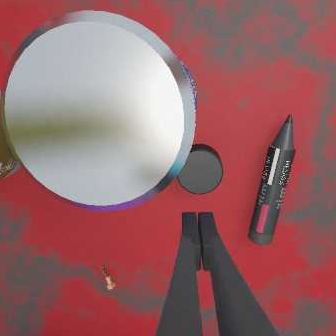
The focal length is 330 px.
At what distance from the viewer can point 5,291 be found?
0.910 feet

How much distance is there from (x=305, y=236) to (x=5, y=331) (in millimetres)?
264

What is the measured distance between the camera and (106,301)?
271 mm

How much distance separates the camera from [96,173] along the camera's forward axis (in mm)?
126

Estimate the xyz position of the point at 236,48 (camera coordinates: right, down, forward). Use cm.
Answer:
(4.4, -7.6, 21.3)

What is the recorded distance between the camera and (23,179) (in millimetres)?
250

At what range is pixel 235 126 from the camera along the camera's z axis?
8.88 inches

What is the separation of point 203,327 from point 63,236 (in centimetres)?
13.6

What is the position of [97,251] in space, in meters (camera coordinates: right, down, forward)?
(-0.055, 0.066, 0.260)

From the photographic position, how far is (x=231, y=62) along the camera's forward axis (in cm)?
21.6

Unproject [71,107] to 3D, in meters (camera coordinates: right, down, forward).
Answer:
(-0.035, -0.022, 0.121)

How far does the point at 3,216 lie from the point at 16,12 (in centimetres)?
14.7

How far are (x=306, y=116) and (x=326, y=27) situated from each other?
55 mm

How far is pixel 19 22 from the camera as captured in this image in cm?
22.1

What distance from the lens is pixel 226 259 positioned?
10.3 cm

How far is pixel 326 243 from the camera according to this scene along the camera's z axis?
0.241 metres
